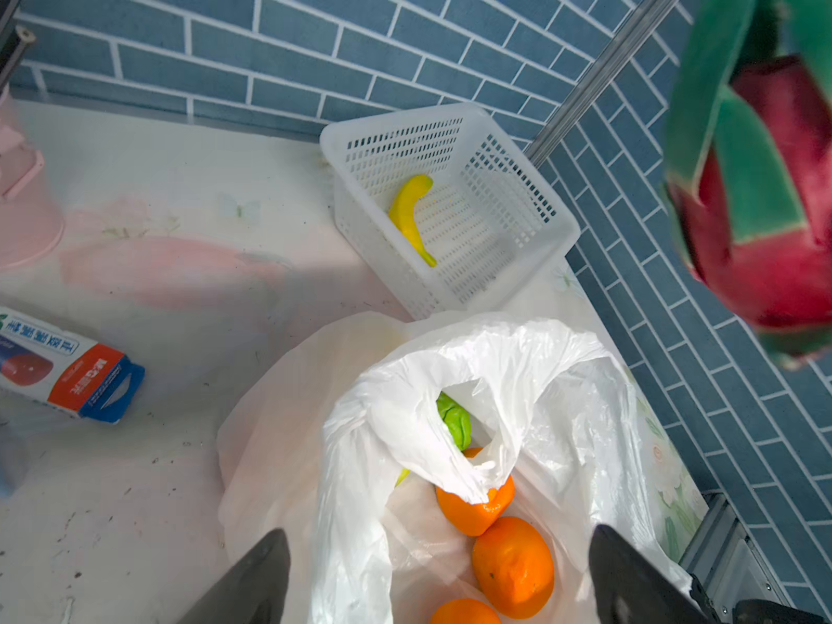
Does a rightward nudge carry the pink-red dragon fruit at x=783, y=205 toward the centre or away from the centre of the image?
away from the centre
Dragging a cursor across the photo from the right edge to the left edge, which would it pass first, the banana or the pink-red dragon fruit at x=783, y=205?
the pink-red dragon fruit
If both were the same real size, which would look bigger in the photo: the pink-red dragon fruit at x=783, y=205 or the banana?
the pink-red dragon fruit
